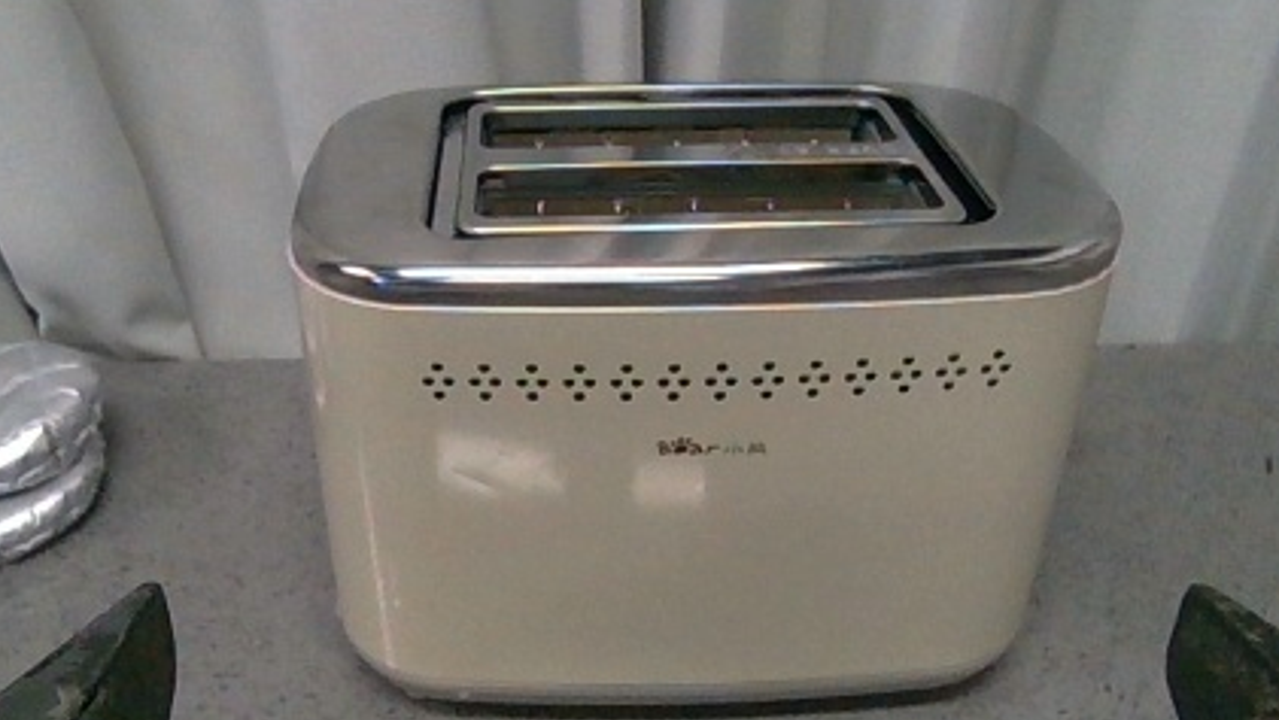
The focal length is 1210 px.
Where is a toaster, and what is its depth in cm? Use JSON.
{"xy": [700, 375], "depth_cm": 34.4}
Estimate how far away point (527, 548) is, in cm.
37.8
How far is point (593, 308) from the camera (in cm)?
33.1
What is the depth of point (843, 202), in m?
0.377
